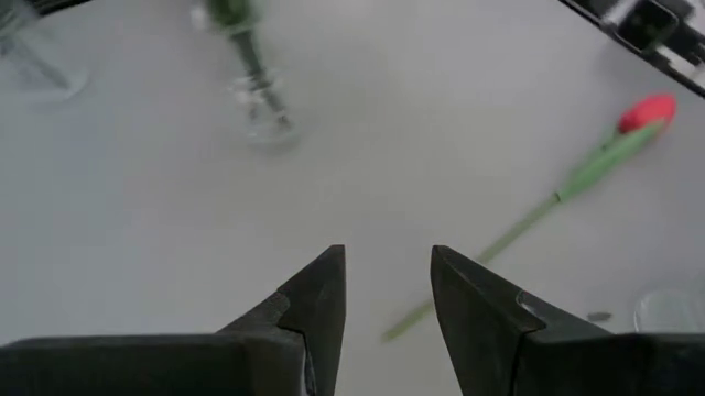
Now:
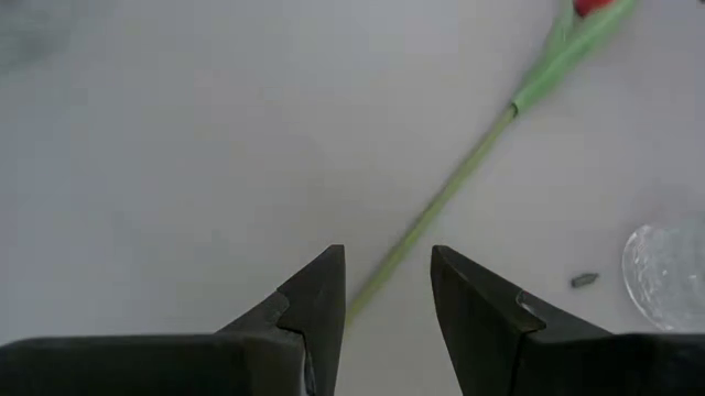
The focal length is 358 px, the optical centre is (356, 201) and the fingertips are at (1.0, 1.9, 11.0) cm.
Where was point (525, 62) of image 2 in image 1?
[571, 164]
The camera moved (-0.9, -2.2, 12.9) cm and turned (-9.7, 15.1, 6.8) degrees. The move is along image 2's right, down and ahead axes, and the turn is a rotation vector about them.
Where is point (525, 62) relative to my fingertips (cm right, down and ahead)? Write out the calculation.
In image 1: (571, 164)
Lens distortion: small
With the camera's turn undone = (571, 164) rotated by (9.7, -15.1, -6.8) degrees = (454, 90)
Disparity in x = 454 - 525 = -71 px
Pixels from centre = 454 - 356 = 98 px
Depth = (focal length * move right - pixels from centre * move ahead) / disparity = (358 * (-0.9) - 98 * 12.9) / (-71) = (-322.2 - 1264.2) / (-71) = -1586.4 / (-71) = 22.3 cm
Right of the camera: about 10.7 cm
Down from the camera: about -8.8 cm
Offset = (right, down, depth) - fingertips = (10.7, -8.8, 22.3) - (1.0, 1.9, 11.0) = (9.7, -10.7, 11.3) cm
Between the fingers? no
